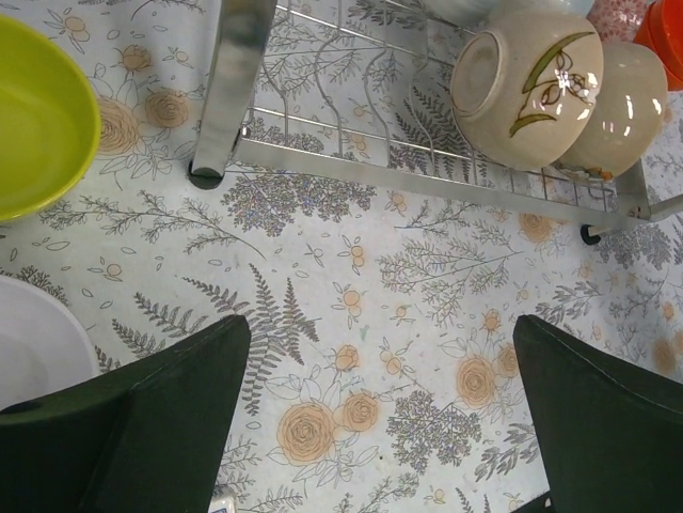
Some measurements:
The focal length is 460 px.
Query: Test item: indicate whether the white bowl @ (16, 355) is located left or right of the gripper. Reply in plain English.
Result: Relative to my fingers, the white bowl @ (16, 355) is on my left.
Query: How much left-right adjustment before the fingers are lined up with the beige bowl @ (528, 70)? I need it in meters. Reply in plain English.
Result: The left-right offset of the beige bowl @ (528, 70) with respect to the end effector is 0.092 meters right.
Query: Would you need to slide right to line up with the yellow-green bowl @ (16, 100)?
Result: No
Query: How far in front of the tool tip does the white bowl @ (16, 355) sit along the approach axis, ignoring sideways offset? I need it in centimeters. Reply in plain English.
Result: The forward offset of the white bowl @ (16, 355) from the gripper's fingertips along the gripper's pointing direction is 3.5 centimeters.
